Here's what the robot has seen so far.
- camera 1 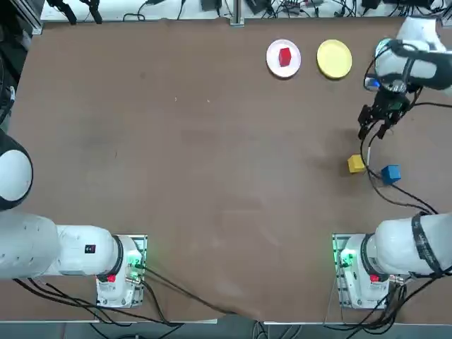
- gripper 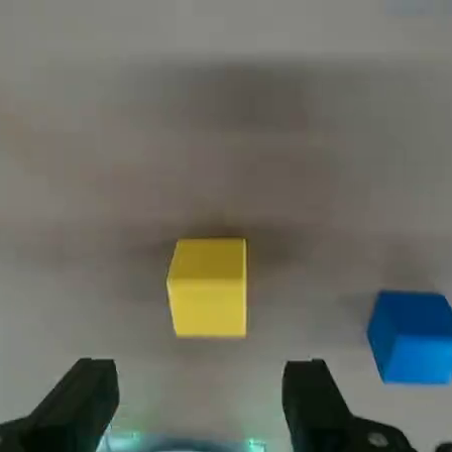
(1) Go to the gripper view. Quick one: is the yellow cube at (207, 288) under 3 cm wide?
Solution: No
